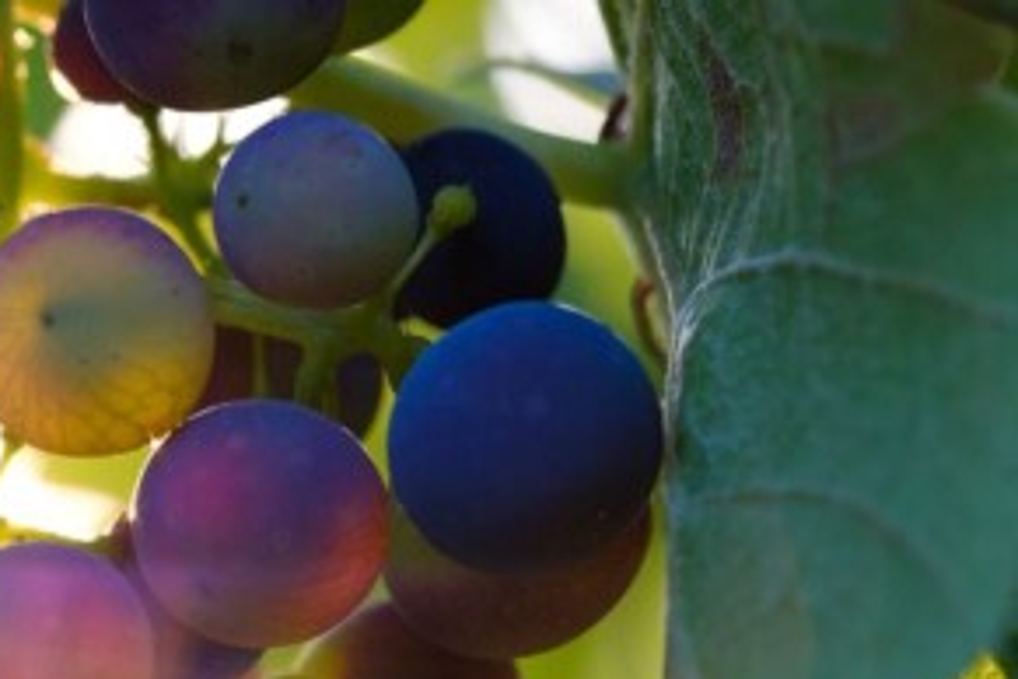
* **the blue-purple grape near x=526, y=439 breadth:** 1.4 centimeters
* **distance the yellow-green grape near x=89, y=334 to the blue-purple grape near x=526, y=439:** 2.6 centimeters
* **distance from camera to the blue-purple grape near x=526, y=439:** 22.9 centimeters
